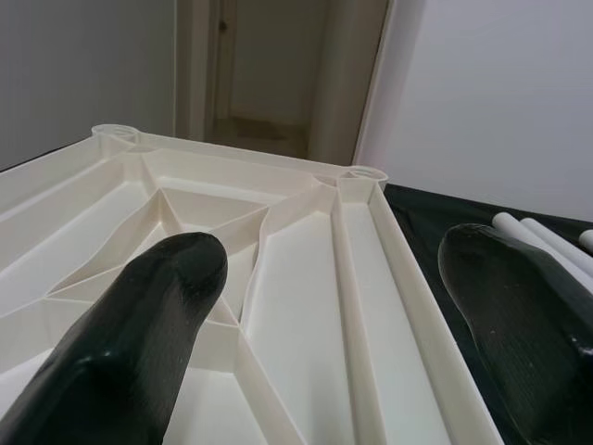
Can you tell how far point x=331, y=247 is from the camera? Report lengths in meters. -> 0.318
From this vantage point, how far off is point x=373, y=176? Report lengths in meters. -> 0.425
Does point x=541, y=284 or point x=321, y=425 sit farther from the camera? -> point x=321, y=425
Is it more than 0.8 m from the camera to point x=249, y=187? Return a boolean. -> false
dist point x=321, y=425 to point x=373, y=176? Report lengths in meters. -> 0.306
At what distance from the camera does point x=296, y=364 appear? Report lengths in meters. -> 0.194
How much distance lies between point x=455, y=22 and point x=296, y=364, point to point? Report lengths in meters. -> 0.553
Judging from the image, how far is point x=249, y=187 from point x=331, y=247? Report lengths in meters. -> 0.123
